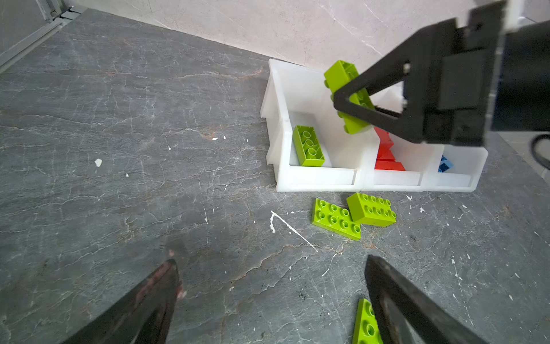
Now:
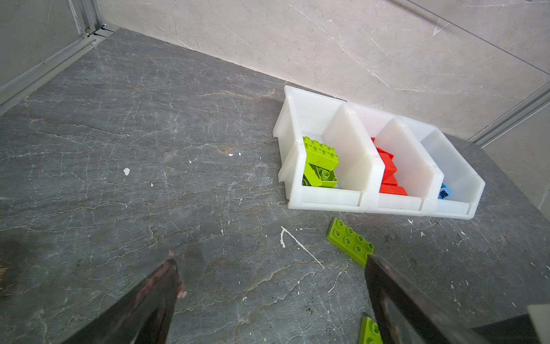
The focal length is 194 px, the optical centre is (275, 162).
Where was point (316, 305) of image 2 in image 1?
[309, 290]
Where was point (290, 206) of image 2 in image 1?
[278, 189]
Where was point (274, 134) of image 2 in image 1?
[261, 114]
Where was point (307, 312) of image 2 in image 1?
[300, 298]
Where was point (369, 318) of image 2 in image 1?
[365, 300]
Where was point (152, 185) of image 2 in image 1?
[127, 175]
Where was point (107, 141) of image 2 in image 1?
[76, 131]
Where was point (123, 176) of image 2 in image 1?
[94, 168]
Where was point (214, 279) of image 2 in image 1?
[198, 270]
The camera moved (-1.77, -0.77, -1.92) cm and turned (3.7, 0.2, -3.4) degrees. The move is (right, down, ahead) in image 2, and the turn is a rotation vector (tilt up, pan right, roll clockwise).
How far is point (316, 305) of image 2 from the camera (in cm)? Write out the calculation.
Same point in image 1: (309, 290)
Lens distortion: small, but non-square pixels can throw off triangulation
Depth ~ 21.0 cm
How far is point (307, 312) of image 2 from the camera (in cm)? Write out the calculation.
Same point in image 1: (300, 298)
Lens distortion: small, but non-square pixels can throw off triangulation
Depth ~ 20.3 cm
